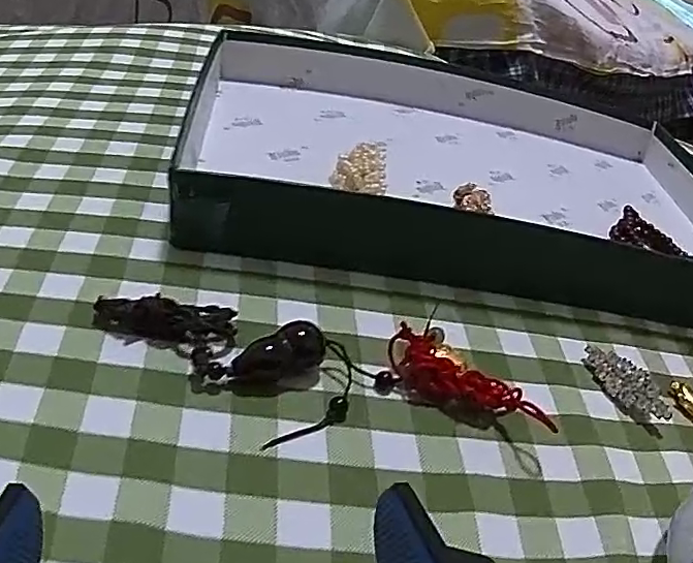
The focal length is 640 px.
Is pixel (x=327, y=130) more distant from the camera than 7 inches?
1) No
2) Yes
2
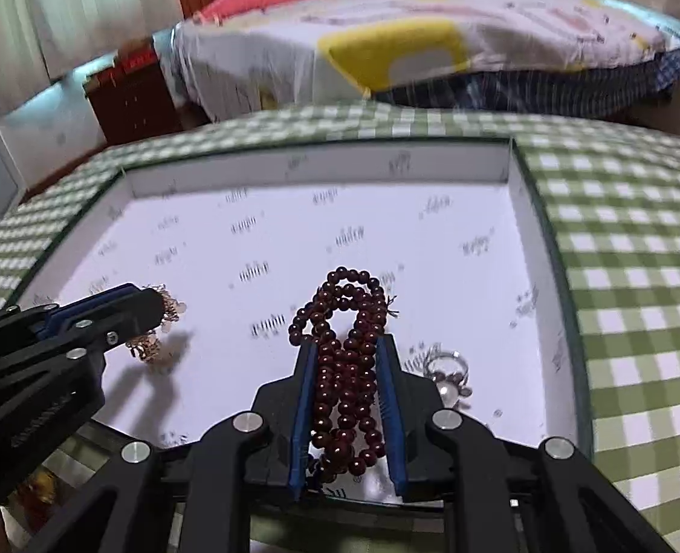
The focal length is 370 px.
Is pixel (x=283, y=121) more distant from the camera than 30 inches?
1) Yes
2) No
2
